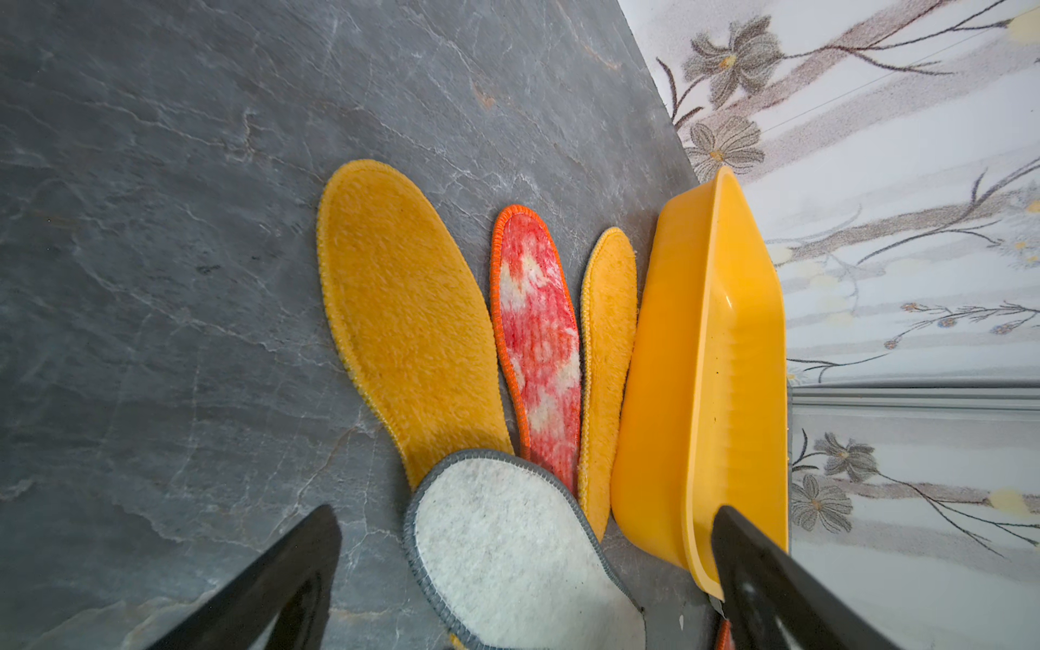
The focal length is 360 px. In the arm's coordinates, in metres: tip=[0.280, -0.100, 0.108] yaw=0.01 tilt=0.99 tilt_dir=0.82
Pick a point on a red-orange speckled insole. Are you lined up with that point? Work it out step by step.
Red-orange speckled insole: pixel (532, 310)
Spot straight below the gripper: (373, 473)
Error right in the picture ≈ 0.092 m
Error up in the picture ≈ 0.081 m
Picture right, in the arm's axes = (cos(yaw), sin(yaw)) = (cos(0.01), sin(0.01)) = (1.000, 0.010)
Picture up, in the arm's axes = (-sin(yaw), cos(yaw)) = (-0.010, 1.000)
Move = error right · picture right + error up · picture up = 0.092 · (1.000, 0.010) + 0.081 · (-0.010, 1.000) = (0.091, 0.082) m
New position = tip + move = (0.280, -0.100) + (0.091, 0.082) = (0.371, -0.018) m
Distance to move = √(0.091² + 0.082²) = 0.122 m
Lined up (within 0.02 m)? 0.122 ≥ 0.02, so no
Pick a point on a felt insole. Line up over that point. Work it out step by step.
Felt insole: pixel (518, 580)
Spot straight below the gripper: (373, 473)
Error right in the picture ≈ 0.068 m
Error up in the picture ≈ -0.055 m
Picture right, in the arm's axes = (cos(yaw), sin(yaw)) = (cos(0.01), sin(0.01)) = (1.000, 0.010)
Picture up, in the arm's axes = (-sin(yaw), cos(yaw)) = (-0.010, 1.000)
Move = error right · picture right + error up · picture up = 0.068 · (1.000, 0.010) + (-0.055) · (-0.010, 1.000) = (0.069, -0.054) m
New position = tip + move = (0.280, -0.100) + (0.069, -0.054) = (0.349, -0.154) m
Distance to move = √(0.069² + (-0.054)²) = 0.088 m
Lined up before moving (within 0.02 m)? 0.088 ≥ 0.02, so no
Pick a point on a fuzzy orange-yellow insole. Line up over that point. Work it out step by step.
Fuzzy orange-yellow insole: pixel (608, 285)
Spot straight below the gripper: (373, 473)
Error right in the picture ≈ 0.182 m
Error up in the picture ≈ 0.114 m
Picture right, in the arm's axes = (cos(yaw), sin(yaw)) = (cos(0.01), sin(0.01)) = (1.000, 0.010)
Picture up, in the arm's axes = (-sin(yaw), cos(yaw)) = (-0.010, 1.000)
Move = error right · picture right + error up · picture up = 0.182 · (1.000, 0.010) + 0.114 · (-0.010, 1.000) = (0.181, 0.116) m
New position = tip + move = (0.280, -0.100) + (0.181, 0.116) = (0.461, 0.016) m
Distance to move = √(0.181² + 0.116²) = 0.215 m
Lined up before moving (within 0.02 m)? 0.215 ≥ 0.02, so no
